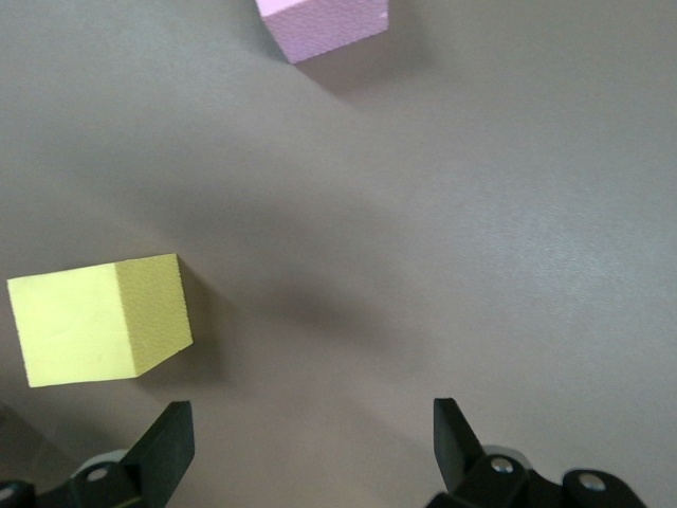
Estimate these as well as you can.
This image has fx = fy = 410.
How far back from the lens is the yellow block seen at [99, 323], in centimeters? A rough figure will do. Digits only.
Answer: 21
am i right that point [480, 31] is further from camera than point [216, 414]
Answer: no
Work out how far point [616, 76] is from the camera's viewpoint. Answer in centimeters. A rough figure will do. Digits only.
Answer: 22
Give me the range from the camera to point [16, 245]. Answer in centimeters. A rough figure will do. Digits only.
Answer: 28
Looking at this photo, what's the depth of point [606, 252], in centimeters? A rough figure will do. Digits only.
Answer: 23
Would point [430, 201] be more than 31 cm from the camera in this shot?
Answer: no
